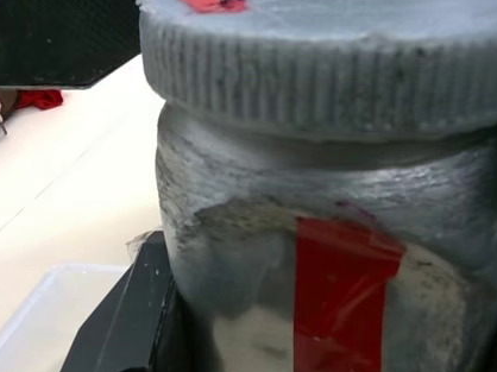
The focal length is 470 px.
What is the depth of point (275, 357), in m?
0.063
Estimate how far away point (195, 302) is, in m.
0.065
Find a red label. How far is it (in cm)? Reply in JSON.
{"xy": [339, 295], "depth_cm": 5.7}
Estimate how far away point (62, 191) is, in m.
0.445
